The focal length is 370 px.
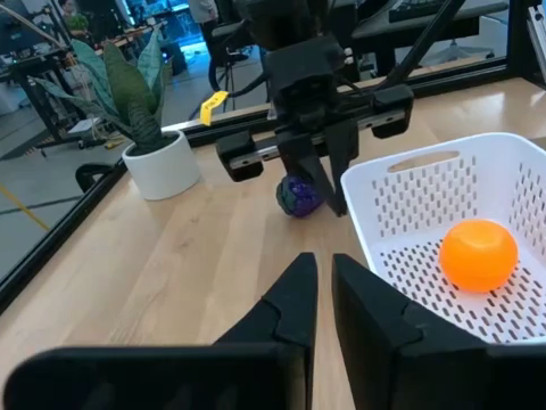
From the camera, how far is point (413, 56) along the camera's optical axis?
61.9 cm

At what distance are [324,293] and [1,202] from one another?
3.86 meters

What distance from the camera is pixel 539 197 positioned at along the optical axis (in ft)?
0.88

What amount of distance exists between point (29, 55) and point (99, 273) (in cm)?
432.8

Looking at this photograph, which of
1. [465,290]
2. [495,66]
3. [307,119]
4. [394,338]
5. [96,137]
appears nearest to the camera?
[394,338]

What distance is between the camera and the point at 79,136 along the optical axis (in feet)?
12.66

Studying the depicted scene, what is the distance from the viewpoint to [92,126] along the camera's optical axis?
3.80m

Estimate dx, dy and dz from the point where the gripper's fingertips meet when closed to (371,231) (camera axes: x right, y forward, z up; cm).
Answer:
(7.4, 22.3, -0.4)

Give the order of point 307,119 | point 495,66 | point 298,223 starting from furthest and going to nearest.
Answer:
point 495,66, point 298,223, point 307,119

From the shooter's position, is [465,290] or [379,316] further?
[465,290]

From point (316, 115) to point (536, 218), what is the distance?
0.19 meters

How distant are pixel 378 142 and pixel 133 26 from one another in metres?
4.93

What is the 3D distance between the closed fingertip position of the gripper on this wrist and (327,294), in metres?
0.22

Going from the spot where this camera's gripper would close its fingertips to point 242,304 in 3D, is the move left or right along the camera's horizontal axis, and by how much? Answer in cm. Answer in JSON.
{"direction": "left", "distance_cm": 4.3}

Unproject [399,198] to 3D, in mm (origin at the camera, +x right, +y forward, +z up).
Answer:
(114, 324, 6)

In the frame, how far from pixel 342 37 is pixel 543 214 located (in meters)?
0.82

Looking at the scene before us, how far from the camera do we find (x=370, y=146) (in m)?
0.53

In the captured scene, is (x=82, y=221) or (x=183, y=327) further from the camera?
(x=82, y=221)

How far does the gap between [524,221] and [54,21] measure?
14.878 ft

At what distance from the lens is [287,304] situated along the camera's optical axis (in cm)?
7.2

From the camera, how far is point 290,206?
1.333 feet

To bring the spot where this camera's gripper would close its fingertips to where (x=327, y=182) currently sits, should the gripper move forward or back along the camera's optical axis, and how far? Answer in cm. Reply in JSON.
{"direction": "forward", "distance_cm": 20.8}

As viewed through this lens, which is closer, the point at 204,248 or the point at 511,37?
the point at 204,248

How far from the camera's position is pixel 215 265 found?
0.39 metres

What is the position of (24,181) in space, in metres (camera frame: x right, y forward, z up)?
(-2.377, 3.639, 0.222)

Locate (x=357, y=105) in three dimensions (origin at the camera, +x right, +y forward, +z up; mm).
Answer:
(78, 336, 92)

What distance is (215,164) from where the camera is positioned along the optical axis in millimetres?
621
